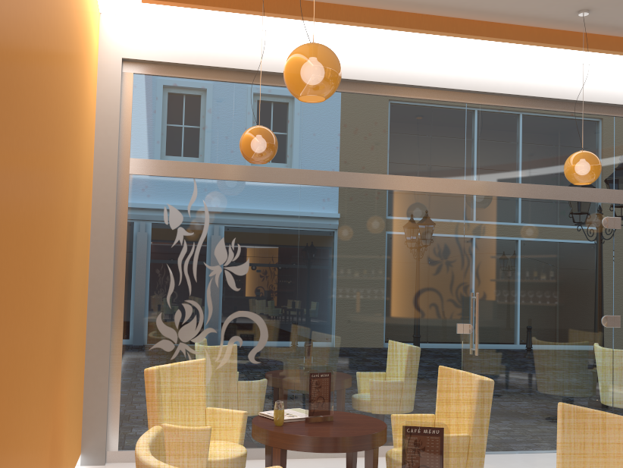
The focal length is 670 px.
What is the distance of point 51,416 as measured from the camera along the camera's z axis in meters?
3.80

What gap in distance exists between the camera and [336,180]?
630 cm

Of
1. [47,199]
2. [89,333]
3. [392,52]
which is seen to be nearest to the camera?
[47,199]

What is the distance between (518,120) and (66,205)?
15.0 ft

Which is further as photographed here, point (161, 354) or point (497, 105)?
point (497, 105)

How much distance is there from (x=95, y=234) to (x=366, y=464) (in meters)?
3.07

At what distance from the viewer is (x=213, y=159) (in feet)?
19.9

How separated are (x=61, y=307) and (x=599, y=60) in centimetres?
561

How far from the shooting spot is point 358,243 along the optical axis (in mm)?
6320

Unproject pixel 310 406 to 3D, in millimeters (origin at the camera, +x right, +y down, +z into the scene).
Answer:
(-8, 1109, 4297)

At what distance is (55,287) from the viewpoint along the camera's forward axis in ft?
12.4

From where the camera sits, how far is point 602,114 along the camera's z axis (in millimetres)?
7009

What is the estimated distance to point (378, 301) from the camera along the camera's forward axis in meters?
6.32

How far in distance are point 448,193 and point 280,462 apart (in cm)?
349

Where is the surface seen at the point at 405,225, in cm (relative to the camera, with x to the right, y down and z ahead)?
(90, -8, 644)

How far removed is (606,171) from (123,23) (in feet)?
16.2

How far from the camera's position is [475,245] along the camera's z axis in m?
6.59

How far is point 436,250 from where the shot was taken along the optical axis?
6.49 m

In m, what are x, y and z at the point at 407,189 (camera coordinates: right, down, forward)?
(0.91, -0.42, 6.46)

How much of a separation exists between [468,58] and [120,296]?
13.1 ft

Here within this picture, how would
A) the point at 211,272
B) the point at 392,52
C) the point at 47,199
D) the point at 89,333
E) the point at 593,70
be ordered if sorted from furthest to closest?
the point at 593,70 > the point at 392,52 > the point at 211,272 > the point at 89,333 > the point at 47,199

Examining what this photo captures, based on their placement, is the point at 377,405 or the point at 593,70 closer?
the point at 377,405
